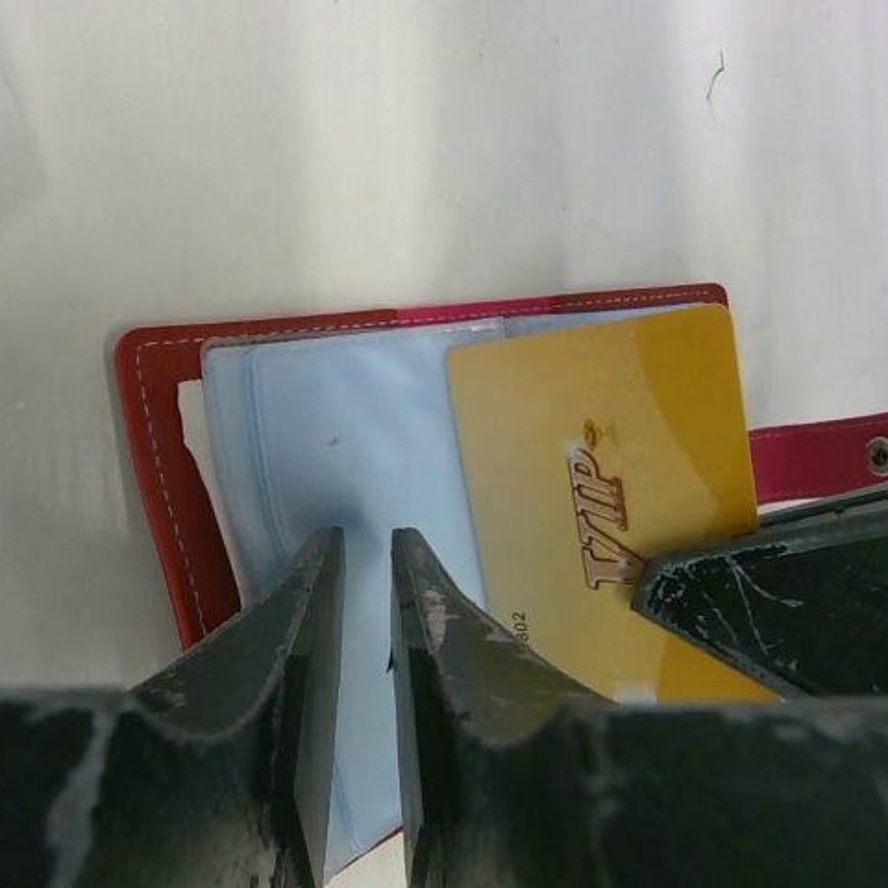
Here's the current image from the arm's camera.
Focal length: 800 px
> To get to the yellow card, must the red card holder at 831,457 move right or left in the picture?
Left.
> Would the gripper fingertips overshoot the red card holder at 831,457 given a forward move of 2.5cm?
Nope.
